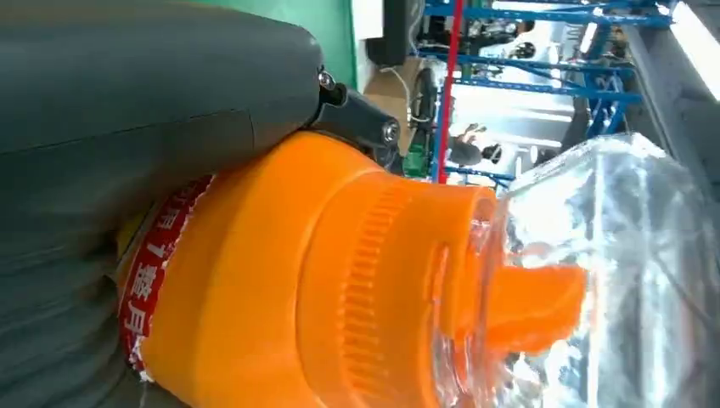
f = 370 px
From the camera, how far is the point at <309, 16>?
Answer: Judging by eye, the point at <309, 16> is 57.6 centimeters from the camera.
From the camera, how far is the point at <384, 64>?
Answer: Judging by eye, the point at <384, 64> is 95.3 centimeters from the camera.
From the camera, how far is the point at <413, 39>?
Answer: Judging by eye, the point at <413, 39> is 92.4 centimeters from the camera.
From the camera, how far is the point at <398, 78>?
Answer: Judging by eye, the point at <398, 78> is 97.0 centimeters from the camera.
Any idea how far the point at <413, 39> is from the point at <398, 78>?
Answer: The vector from the point at <413, 39> to the point at <398, 78> has a length of 10.2 centimeters.
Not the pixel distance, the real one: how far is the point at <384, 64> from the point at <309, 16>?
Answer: The point at <309, 16> lies at a distance from the point at <384, 64> of about 40.7 centimeters.
